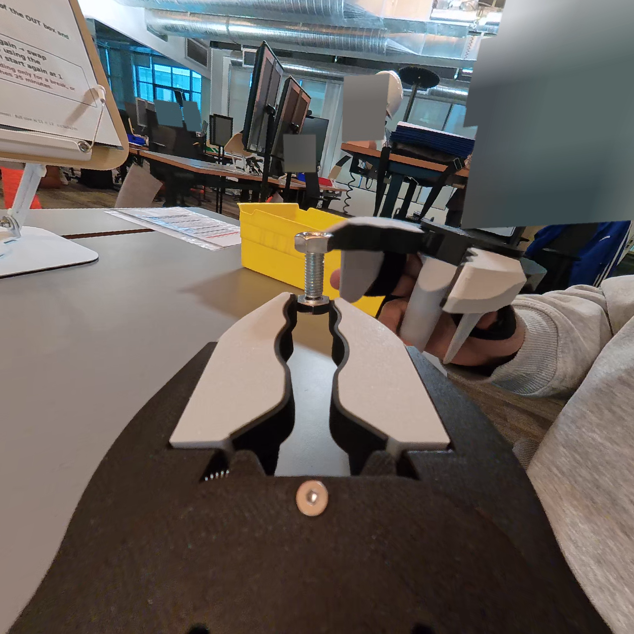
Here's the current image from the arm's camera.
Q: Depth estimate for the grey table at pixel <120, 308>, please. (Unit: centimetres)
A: 29.0 cm, roughly.
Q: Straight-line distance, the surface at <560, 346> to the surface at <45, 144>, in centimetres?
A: Somewhere around 55.1 cm.
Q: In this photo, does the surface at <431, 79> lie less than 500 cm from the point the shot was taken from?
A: yes
